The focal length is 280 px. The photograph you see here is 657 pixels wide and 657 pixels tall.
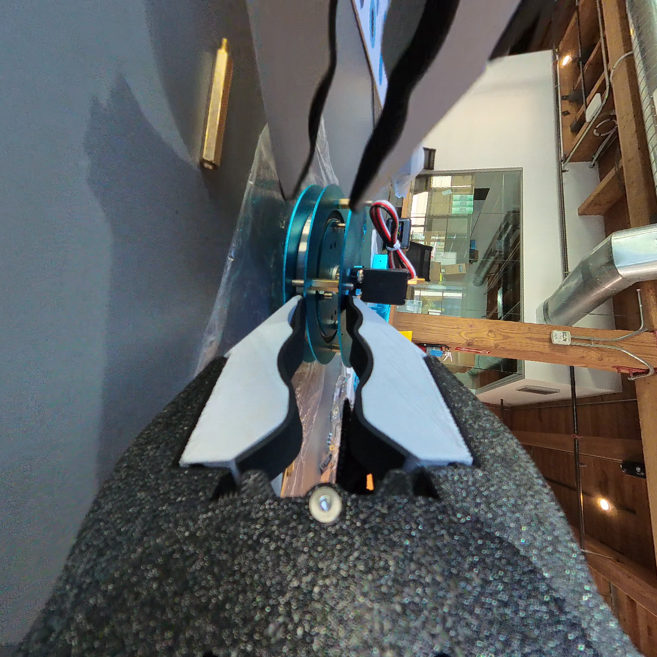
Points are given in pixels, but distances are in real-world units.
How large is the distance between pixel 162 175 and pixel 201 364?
0.220ft

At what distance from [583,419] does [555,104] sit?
5.210 metres

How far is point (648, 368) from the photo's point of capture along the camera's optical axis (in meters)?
2.193

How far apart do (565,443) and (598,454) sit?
2.030 feet

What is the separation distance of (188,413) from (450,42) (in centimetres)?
12.6

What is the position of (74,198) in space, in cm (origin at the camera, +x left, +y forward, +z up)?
(5.9, 6.4, 3.0)

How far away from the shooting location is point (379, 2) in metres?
0.331

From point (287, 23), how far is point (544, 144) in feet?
21.430

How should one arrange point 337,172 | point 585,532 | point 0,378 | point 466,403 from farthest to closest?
1. point 585,532
2. point 337,172
3. point 466,403
4. point 0,378

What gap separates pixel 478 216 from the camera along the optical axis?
16.067 feet

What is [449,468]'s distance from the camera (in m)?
0.062

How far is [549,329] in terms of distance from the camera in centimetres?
243.2

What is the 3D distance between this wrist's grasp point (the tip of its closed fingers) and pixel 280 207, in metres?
0.060

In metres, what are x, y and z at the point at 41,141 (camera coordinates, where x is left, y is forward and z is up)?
(0.060, 0.058, 0.039)

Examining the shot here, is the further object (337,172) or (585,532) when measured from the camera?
(585,532)

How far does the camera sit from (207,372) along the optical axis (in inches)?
3.43

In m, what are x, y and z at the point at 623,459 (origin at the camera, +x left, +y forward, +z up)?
(-3.095, 2.891, -1.369)

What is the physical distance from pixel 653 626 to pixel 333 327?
15.966 ft

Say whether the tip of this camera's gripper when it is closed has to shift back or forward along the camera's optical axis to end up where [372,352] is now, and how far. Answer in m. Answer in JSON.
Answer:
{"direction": "back", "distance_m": 0.057}

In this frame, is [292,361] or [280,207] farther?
[280,207]

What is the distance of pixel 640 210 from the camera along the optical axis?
2701mm

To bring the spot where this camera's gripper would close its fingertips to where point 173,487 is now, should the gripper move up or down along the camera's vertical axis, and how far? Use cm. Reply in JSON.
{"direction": "down", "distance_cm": 4.9}

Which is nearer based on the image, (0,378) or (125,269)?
(0,378)

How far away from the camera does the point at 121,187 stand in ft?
0.243

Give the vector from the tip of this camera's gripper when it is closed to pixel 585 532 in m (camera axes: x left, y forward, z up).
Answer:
(-3.520, 3.615, -2.805)

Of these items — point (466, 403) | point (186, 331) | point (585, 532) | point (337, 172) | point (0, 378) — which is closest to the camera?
point (0, 378)

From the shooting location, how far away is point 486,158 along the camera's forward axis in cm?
481.9
